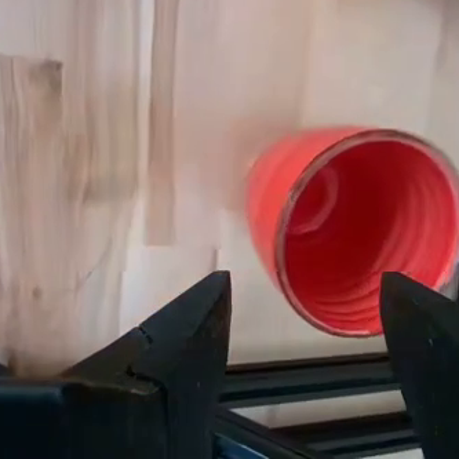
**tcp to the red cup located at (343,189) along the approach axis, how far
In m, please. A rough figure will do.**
Estimated 0.16 metres.

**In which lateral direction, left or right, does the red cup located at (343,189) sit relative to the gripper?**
Right, no doubt.

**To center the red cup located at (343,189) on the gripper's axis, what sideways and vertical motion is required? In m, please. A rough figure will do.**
Go 0.03 metres to the right and 0.02 metres down.

